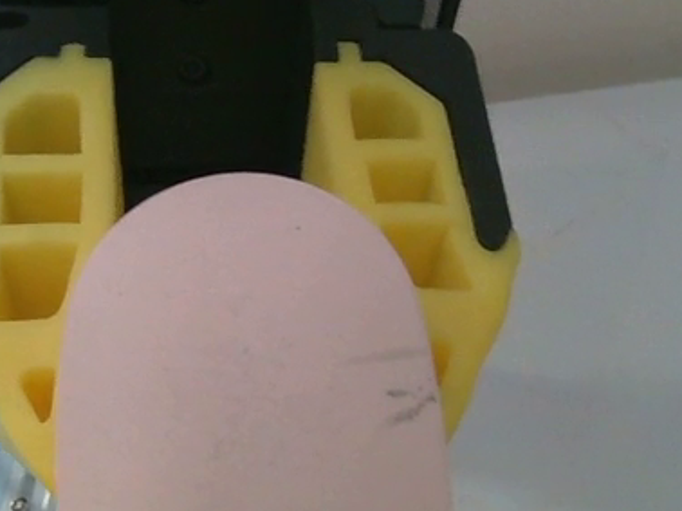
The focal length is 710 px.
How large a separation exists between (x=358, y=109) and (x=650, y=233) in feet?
1.539

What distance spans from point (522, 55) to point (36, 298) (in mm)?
692

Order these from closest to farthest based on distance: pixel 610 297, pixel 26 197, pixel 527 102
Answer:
pixel 26 197, pixel 610 297, pixel 527 102

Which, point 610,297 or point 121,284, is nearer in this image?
point 121,284

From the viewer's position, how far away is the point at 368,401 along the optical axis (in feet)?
0.236

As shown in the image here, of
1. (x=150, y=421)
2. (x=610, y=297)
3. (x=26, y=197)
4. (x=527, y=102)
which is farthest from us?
(x=527, y=102)

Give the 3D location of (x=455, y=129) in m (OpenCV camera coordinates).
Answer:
(0.017, -0.019, 0.112)

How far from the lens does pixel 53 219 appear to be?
0.098 metres

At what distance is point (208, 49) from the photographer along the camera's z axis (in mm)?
132

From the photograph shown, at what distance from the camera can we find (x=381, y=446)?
0.071m

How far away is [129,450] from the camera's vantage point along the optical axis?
6.6 centimetres

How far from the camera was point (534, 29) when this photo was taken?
0.706 metres

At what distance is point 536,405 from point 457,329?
353mm

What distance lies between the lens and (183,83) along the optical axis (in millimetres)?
134

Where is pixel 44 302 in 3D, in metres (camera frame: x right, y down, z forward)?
(-0.041, 0.006, 0.095)

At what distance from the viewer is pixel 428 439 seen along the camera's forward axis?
7.2 centimetres

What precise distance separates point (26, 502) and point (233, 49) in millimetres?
366

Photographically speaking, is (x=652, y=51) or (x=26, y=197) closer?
(x=26, y=197)

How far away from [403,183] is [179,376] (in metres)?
0.053

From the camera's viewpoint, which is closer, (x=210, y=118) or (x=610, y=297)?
(x=210, y=118)

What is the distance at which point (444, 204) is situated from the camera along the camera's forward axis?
0.346 feet

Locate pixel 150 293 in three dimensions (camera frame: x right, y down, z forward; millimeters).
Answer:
(-20, 4, 73)
